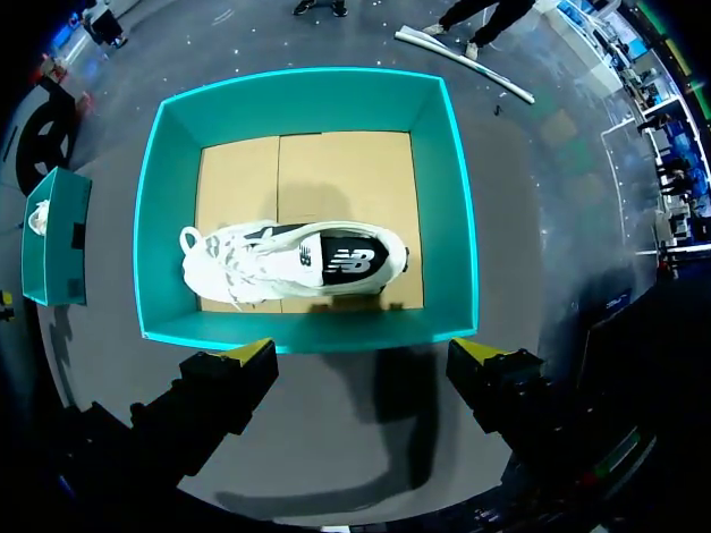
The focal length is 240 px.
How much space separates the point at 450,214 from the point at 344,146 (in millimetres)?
199

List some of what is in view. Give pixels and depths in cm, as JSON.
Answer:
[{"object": "white shoe", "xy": [295, 262], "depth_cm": 24.0}]

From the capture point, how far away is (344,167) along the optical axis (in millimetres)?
340

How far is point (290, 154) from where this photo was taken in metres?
0.332

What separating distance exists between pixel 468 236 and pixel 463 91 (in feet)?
5.414

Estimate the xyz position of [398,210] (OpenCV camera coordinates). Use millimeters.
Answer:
(64, -84, 349)

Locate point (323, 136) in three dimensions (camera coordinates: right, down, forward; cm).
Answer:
(-5.1, -20.3, 33.6)

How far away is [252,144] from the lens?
12.79 inches

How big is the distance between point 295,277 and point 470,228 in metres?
0.182

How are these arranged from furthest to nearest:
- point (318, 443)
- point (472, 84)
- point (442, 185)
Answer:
1. point (472, 84)
2. point (318, 443)
3. point (442, 185)

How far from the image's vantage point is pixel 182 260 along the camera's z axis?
0.284m

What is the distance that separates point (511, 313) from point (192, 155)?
0.617 meters

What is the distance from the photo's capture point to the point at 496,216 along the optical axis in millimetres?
373

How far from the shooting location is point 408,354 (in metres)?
0.352

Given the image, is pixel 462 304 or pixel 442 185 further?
pixel 442 185

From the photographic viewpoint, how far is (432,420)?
356 mm

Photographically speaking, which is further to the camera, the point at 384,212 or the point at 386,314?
the point at 384,212

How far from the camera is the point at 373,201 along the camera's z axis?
1.133 ft
